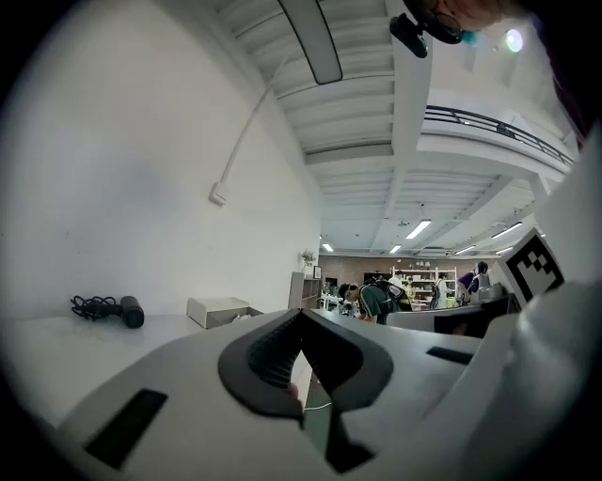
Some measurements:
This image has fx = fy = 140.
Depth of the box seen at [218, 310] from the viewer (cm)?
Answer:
47.3cm
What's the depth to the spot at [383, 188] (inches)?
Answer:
85.5in
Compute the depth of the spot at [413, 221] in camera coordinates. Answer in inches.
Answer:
109.2in
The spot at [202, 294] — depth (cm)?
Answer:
56.4cm
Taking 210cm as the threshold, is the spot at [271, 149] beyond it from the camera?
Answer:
No
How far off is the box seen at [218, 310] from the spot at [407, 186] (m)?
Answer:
2.805m
